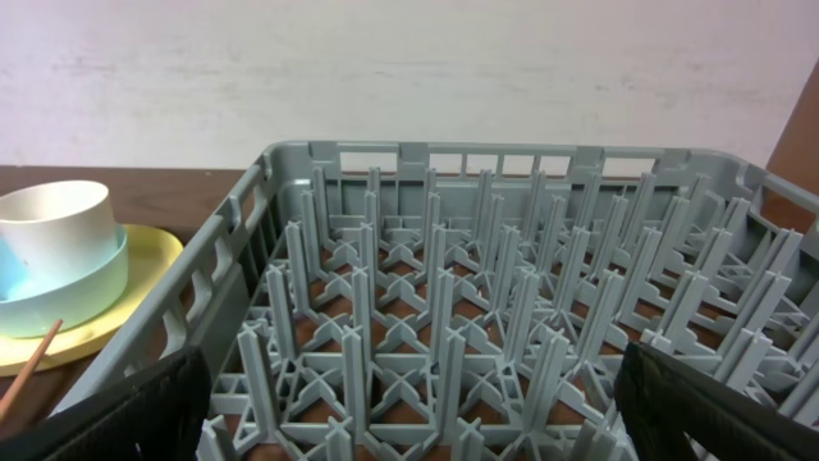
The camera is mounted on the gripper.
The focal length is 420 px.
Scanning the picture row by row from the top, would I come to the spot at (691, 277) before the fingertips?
Yes

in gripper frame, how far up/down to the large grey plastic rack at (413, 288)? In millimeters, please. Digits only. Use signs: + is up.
-122

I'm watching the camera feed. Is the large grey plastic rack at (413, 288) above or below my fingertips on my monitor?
Above

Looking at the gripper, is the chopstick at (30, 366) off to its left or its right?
left

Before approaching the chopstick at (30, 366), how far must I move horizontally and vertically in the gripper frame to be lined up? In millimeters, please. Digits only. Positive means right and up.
-241, -118

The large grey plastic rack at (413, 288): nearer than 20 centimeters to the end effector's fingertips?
No

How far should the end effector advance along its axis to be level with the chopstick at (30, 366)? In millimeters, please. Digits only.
129

